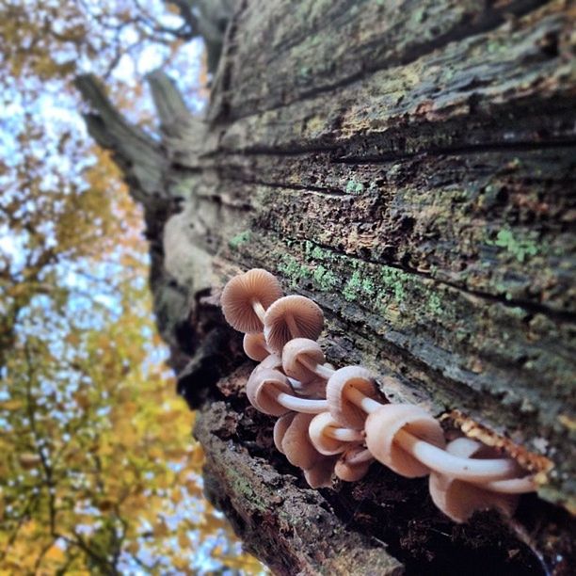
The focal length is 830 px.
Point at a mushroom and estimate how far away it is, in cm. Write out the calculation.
Position in the image: (424, 447)
Endpoints: (367, 423), (510, 477)
Size in the image = √((510 − 367)² + (477 − 423)²) = 153 px
Real size ≈ 5.3 cm
Depth = focal length × real size / size in the image = 830 × 5.3 / 153 = 28.8 cm
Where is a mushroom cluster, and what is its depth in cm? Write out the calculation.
Position in the image: (354, 409)
Endpoints: (221, 302), (509, 514)
Size in the image = √((509 − 221)² + (514 − 302)²) = 358 px
Real size ≈ 13.8 cm
Depth = focal length × real size / size in the image = 830 × 13.8 / 358 = 32.0 cm
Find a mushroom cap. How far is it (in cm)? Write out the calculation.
Position in the image: (464, 491)
Endpoints: (446, 446), (507, 516)
Size in the image = √((507 − 446)² + (516 − 446)²) = 93 px
Real size ≈ 3.2 cm
Depth = focal length × real size / size in the image = 830 × 3.2 / 93 = 28.6 cm
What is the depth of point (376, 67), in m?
0.37
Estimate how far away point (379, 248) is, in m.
0.34
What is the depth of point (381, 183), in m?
0.35
